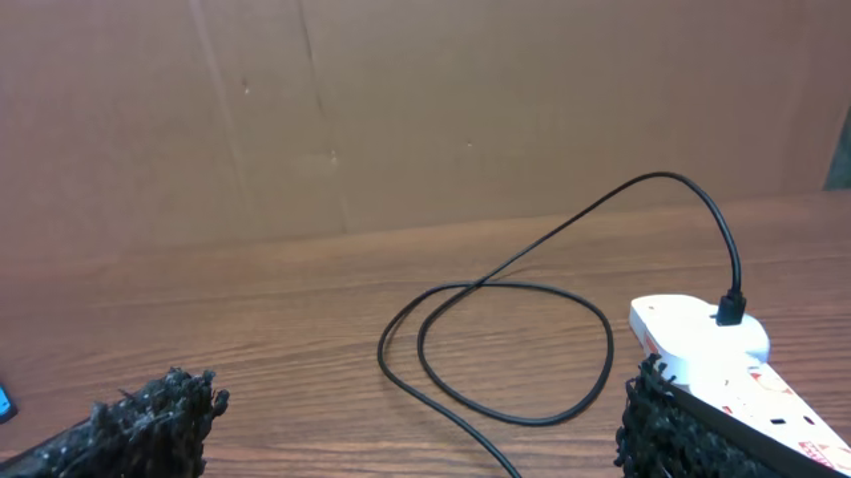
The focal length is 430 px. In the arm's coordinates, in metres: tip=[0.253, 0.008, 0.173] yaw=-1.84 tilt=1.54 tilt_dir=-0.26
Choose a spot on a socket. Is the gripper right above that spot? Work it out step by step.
Socket: pixel (705, 348)
Where the gripper would land: below the picture
Error right in the picture ≈ 0.170 m
Error up in the picture ≈ 0.152 m
Picture right, in the arm's axes = (cos(yaw), sin(yaw)) = (cos(-1.84), sin(-1.84)) = (-0.266, -0.964)
Picture up, in the arm's axes = (-sin(yaw), cos(yaw)) = (0.964, -0.266)
Move = error right · picture right + error up · picture up = 0.170 · (-0.266, -0.964) + 0.152 · (0.964, -0.266) = (0.101, -0.204) m
Target = tip + move = (0.253, 0.008) + (0.101, -0.204) = (0.354, -0.196) m
Length of the move = √(0.101² + (-0.204)²) = 0.228 m
Lined up (within 0.02 m)? 0.228 ≥ 0.02, so no
